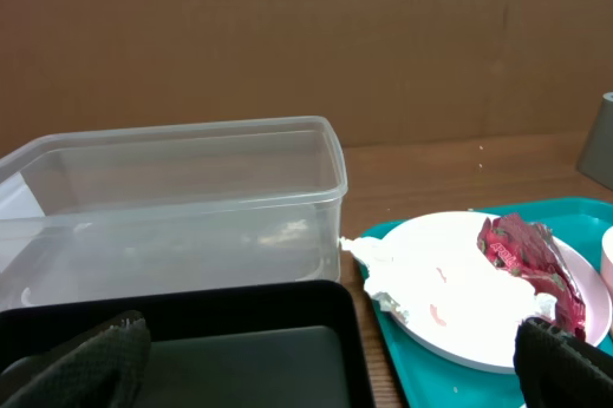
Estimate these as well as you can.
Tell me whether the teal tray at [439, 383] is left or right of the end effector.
Easy: right.
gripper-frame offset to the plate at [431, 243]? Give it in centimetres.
It's 9.7cm right, 13.8cm down and 25.3cm forward.
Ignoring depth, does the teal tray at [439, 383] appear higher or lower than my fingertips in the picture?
The teal tray at [439, 383] is lower in the picture.
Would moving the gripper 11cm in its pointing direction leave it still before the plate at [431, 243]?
Yep.
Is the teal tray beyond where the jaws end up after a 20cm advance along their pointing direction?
Nope.
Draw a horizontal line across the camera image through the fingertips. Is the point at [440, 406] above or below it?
In the camera image, the point at [440, 406] is below the fingertips.
